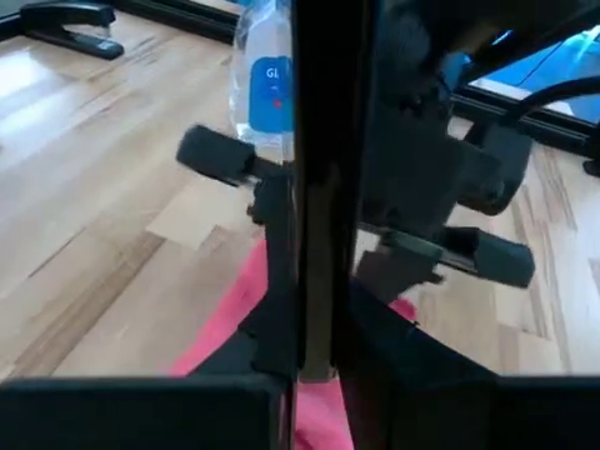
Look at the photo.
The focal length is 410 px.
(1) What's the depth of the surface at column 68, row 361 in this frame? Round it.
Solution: 22 cm
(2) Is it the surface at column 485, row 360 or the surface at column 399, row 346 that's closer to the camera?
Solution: the surface at column 399, row 346
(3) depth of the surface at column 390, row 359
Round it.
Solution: 6 cm
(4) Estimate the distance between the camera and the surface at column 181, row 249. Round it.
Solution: 29 cm
